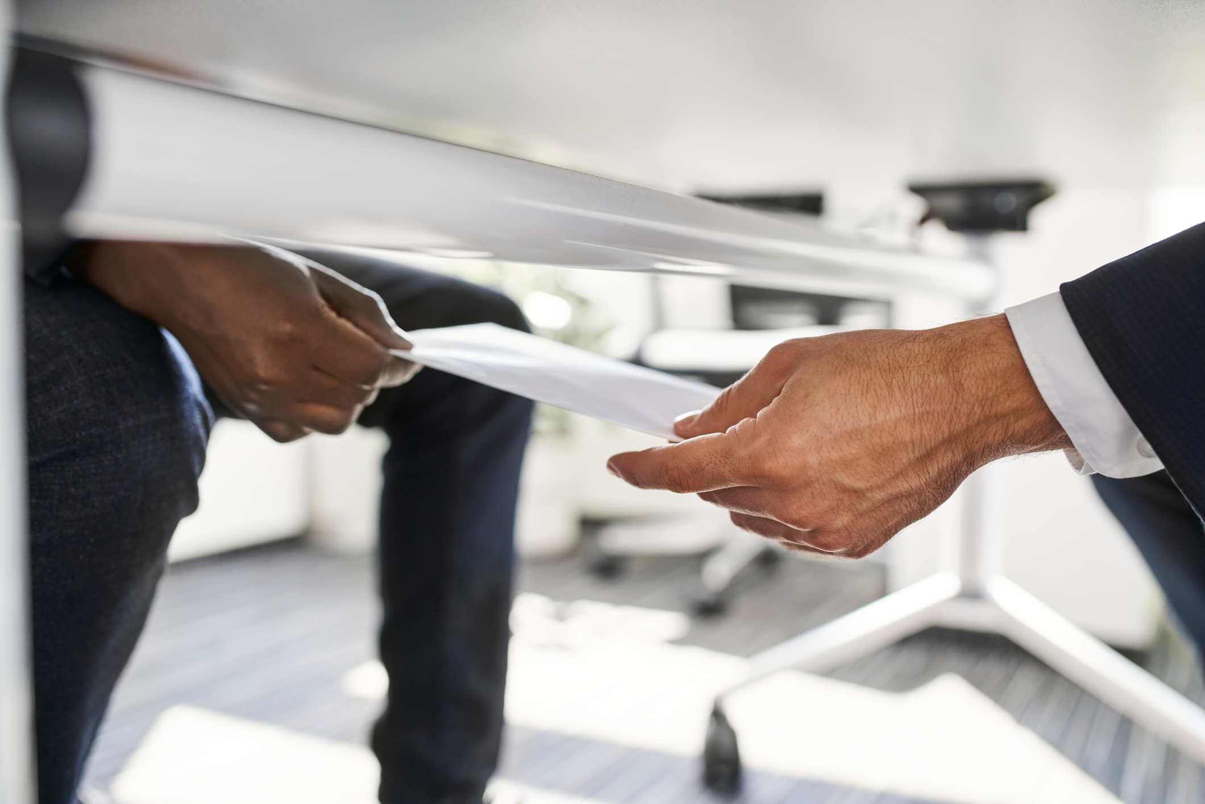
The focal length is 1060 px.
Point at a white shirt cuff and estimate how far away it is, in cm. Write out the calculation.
Position in the image: (1079, 392)
Endpoints: (1026, 303), (1129, 476)
Span in the image = sqrt((1129 - 1026)^2 + (476 - 303)^2) = 201 px
Actual span ≈ 8.5 cm
Distance from the camera = focal length * actual span / span in the image = 1060 * 8.5 / 201 = 44.8 cm
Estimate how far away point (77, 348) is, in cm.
47.6
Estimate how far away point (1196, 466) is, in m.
0.421
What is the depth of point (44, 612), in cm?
46.5
